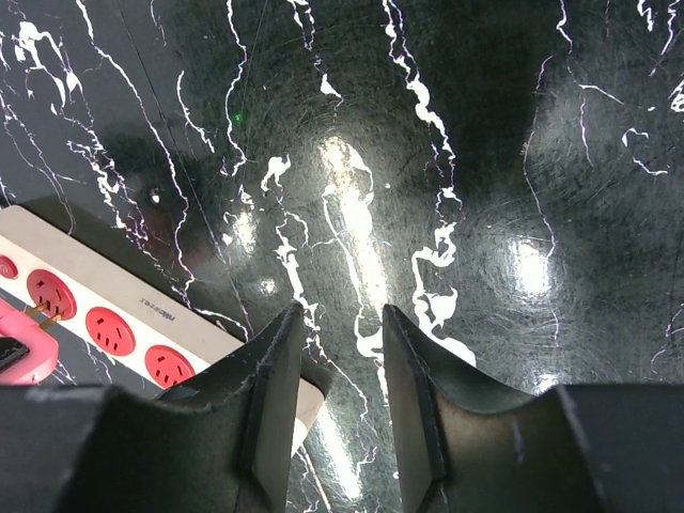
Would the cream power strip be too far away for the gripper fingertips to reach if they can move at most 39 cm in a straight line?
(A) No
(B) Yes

(A)

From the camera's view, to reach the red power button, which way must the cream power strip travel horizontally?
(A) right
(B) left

(B)

